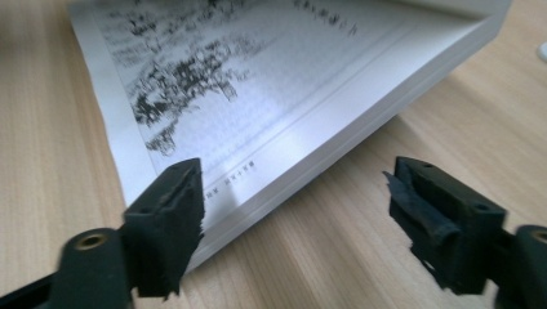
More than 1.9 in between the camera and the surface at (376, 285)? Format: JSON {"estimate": true}
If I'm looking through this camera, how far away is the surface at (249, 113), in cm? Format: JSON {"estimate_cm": 14.3}
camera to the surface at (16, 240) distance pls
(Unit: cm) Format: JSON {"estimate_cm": 14.3}
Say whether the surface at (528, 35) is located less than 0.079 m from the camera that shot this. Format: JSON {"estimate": false}
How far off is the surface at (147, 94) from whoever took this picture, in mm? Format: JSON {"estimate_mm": 172}
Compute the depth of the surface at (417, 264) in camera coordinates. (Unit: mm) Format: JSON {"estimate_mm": 119}
